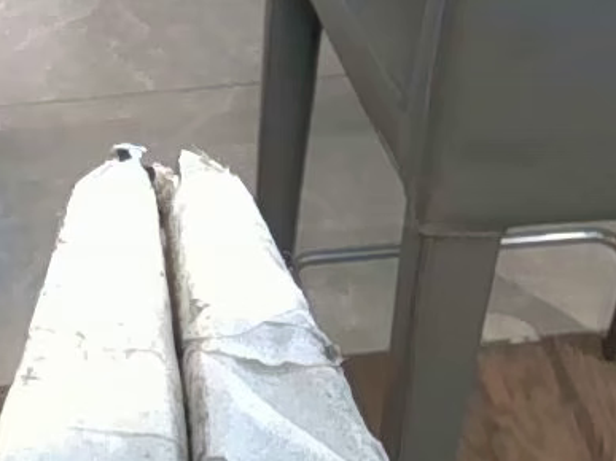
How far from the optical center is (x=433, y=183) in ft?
1.709

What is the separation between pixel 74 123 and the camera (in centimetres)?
155.6

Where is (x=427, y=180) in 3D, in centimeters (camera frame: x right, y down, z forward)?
(5.4, -2.4, 52.2)

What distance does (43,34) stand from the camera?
1769 millimetres

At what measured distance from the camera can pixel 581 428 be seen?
1157 millimetres

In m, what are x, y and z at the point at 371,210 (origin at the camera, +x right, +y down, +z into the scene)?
(0.077, -0.026, 1.425)

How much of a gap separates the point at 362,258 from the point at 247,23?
0.720 metres

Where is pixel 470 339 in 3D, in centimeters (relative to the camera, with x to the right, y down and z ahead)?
(8.3, 5.9, 58.8)

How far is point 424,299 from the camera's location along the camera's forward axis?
1.872ft

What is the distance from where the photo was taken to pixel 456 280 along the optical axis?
1.847 ft

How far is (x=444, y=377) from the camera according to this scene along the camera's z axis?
603 mm

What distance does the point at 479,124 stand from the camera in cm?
49.7

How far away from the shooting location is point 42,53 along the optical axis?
5.642 feet

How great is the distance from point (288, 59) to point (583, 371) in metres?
0.536

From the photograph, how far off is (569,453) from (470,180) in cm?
68.5
